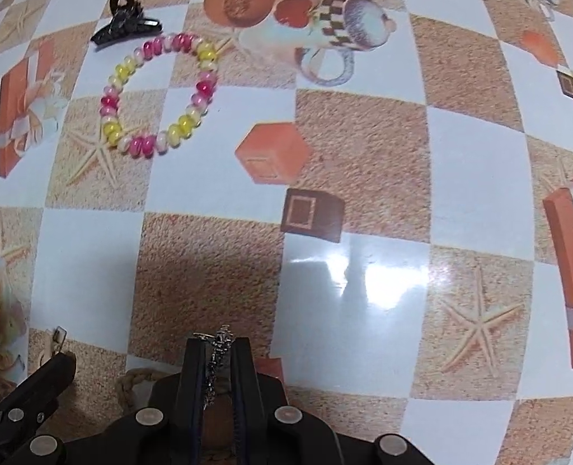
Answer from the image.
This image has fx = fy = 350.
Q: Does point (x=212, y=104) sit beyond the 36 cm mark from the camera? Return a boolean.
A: false
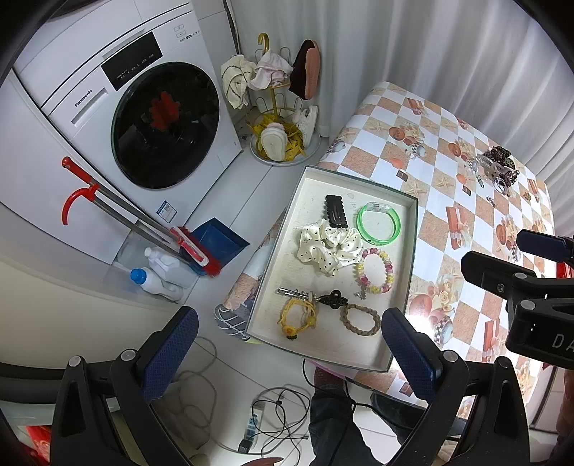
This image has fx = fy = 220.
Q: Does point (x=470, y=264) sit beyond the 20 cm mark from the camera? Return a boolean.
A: false
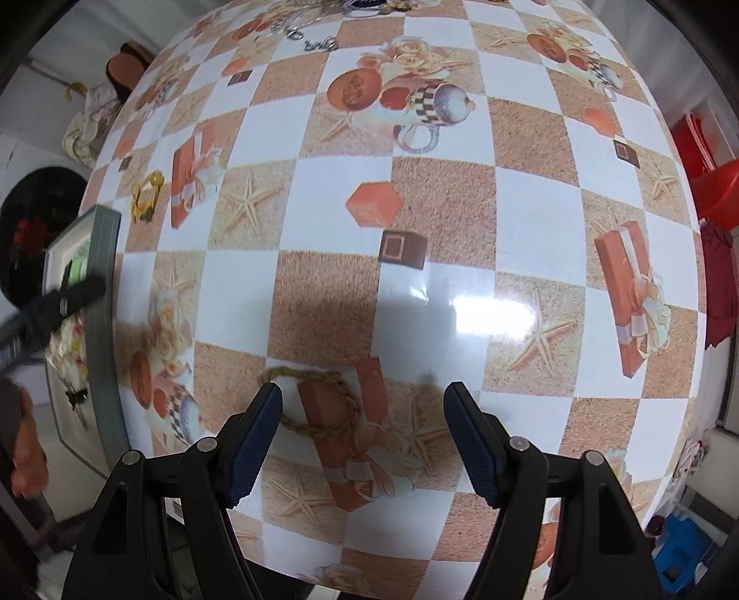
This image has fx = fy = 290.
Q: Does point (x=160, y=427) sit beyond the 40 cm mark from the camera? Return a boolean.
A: false
